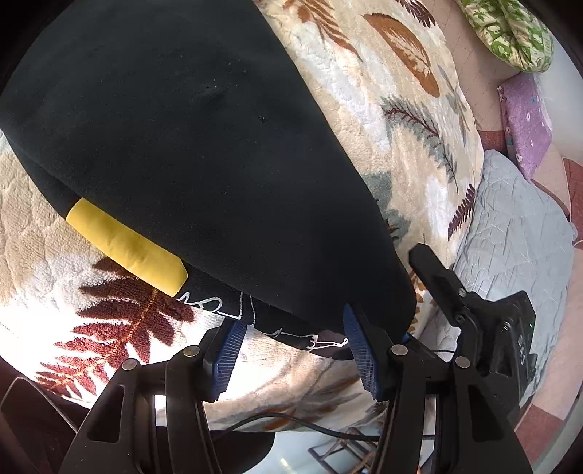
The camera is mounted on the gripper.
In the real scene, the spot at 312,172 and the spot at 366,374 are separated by 10.5 cm, point to point.
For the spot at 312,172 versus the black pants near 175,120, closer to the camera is the black pants near 175,120.
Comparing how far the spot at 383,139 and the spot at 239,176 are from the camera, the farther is the spot at 383,139.
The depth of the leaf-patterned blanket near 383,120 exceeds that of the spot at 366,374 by 8.3 cm.
